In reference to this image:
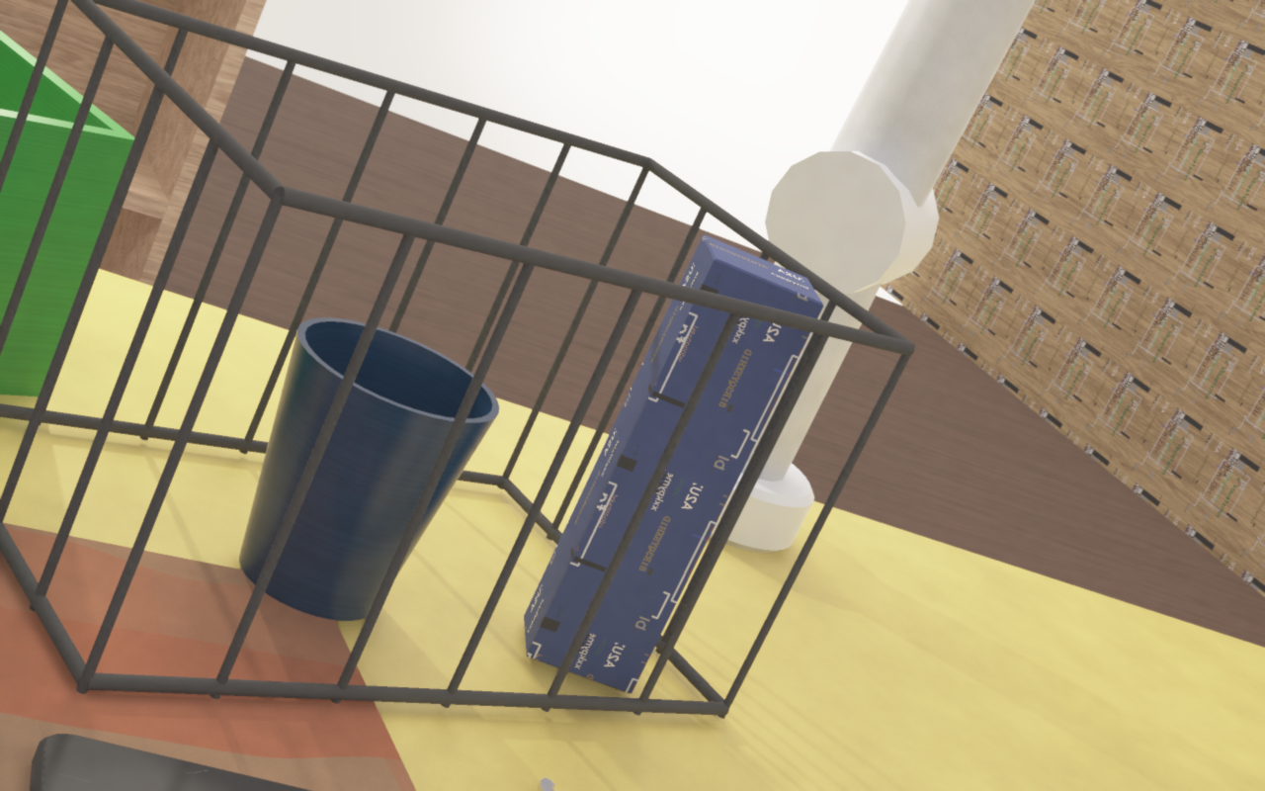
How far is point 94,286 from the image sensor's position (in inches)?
37.45

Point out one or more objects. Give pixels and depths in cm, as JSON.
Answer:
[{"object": "box", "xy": [686, 477], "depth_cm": 75.0}]

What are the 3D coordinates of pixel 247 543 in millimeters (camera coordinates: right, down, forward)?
(-149, 57, 730)

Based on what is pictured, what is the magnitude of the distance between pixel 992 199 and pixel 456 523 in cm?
497.1

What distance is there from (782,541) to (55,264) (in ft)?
1.382

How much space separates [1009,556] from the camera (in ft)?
12.642

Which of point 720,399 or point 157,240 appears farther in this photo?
point 157,240

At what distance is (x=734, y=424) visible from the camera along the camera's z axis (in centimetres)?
74.4

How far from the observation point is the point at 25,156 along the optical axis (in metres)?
0.738

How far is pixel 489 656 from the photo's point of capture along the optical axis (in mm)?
762

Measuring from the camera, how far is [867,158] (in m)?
0.954

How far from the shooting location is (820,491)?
3.694 meters

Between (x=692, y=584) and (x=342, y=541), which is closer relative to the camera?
(x=342, y=541)

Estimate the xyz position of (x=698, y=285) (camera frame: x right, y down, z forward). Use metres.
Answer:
(0.025, -0.042, 0.730)

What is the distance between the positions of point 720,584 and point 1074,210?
4604 millimetres

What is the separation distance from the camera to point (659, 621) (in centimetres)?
77.0

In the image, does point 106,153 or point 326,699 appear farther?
point 106,153

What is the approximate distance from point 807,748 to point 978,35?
368 millimetres
